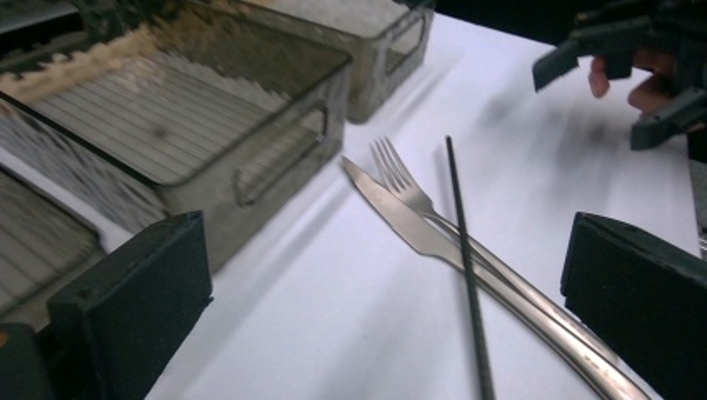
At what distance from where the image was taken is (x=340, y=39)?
0.266 meters

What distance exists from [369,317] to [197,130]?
20.3 cm

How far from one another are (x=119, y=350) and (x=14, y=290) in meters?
0.196

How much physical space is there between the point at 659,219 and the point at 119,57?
1.595 feet

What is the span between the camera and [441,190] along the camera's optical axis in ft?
0.887

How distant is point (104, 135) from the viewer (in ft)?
0.919

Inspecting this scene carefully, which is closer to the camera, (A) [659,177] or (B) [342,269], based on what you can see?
(B) [342,269]

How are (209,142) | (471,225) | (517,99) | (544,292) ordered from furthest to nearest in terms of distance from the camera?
(517,99), (209,142), (471,225), (544,292)

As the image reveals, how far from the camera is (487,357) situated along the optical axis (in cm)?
18.9

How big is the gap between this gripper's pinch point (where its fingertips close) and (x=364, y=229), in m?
0.128

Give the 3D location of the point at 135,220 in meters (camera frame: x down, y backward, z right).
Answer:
(0.011, -0.199, -0.120)

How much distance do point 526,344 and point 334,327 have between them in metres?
0.105

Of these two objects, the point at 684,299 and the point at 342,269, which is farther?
the point at 342,269

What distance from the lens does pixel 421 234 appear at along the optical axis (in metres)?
0.238

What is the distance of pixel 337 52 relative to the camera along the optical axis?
24.2 centimetres

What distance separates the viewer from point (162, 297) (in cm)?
6.9

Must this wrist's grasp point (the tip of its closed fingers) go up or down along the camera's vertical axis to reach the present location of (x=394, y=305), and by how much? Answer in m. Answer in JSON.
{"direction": "down", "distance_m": 0.053}

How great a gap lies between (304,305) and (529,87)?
0.330 m

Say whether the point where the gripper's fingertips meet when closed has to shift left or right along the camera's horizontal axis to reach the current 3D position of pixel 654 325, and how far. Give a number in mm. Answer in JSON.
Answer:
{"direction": "right", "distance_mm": 46}

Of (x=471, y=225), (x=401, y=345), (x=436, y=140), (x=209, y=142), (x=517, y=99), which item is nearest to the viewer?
(x=401, y=345)

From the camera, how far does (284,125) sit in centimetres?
19.9

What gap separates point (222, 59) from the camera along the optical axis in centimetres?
30.8

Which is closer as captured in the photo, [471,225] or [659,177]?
[471,225]

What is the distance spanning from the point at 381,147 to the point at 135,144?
0.627 ft

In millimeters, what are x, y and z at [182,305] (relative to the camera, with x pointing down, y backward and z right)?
(22, -76, -36)

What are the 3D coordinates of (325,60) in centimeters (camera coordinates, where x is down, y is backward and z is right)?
(-9.7, -25.1, -1.9)

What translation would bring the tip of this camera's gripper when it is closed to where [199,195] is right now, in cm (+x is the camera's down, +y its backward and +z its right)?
(-0.9, -5.1, -8.0)
